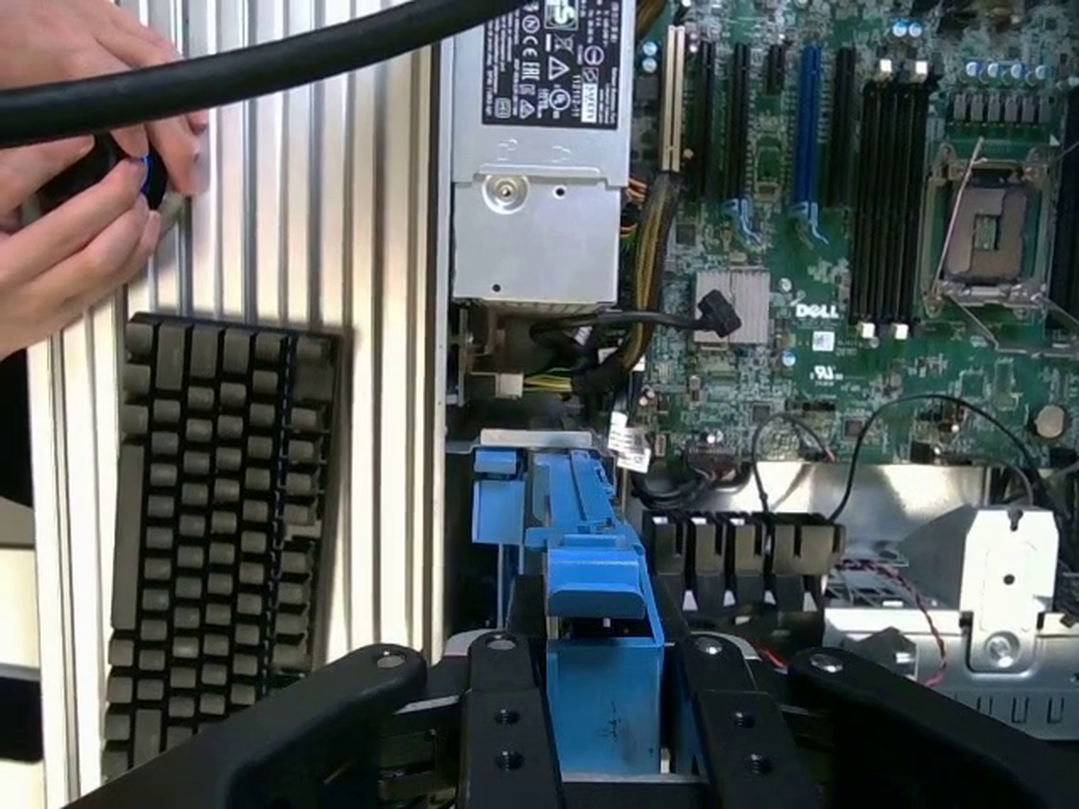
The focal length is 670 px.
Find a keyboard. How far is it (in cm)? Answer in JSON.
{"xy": [211, 508], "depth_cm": 39.6}
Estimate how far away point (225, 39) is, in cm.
40.1
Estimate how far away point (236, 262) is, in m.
0.415
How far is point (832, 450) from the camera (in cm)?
41.3
